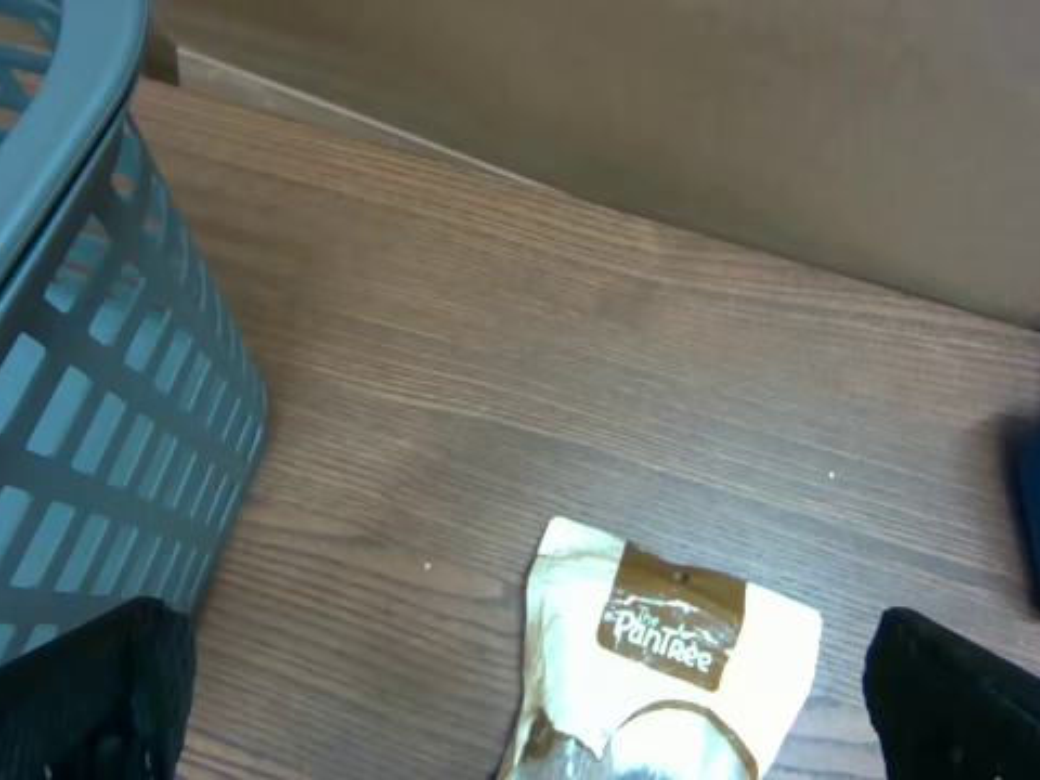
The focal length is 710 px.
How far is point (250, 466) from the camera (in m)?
0.382
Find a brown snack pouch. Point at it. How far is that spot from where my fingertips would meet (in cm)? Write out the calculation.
Where the fingertips would meet: pixel (515, 640), depth ≈ 9.5 cm
Brown snack pouch: pixel (672, 651), depth ≈ 35.7 cm
Ahead = object depth - fingertip depth = 35.7 - 9.5 = 26.2 cm
Right of the fingertips ≈ 7.7 cm
Down from the fingertips ≈ 9.8 cm
Distance = √(ahead² + right² + down²) = √(26.2² + 7.7² + 9.8²) = 29.0 cm
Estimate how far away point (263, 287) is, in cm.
45.1
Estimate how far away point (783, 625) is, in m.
0.371
